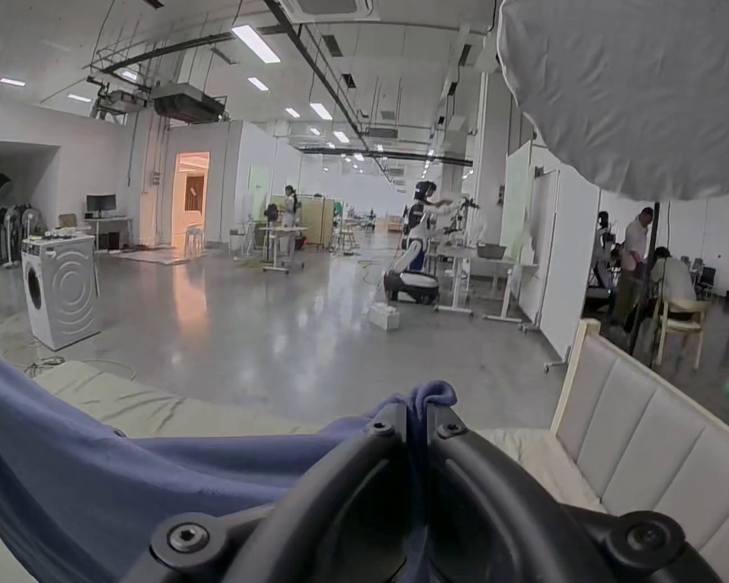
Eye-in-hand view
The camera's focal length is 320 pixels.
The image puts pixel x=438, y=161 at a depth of 667cm.
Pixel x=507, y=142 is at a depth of 497cm.
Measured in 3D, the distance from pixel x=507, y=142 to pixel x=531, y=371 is 452cm.
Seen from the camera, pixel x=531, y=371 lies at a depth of 227cm.
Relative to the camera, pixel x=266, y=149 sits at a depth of 706cm.
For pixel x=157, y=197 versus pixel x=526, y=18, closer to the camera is pixel x=526, y=18.
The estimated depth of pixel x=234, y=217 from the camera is 661cm.
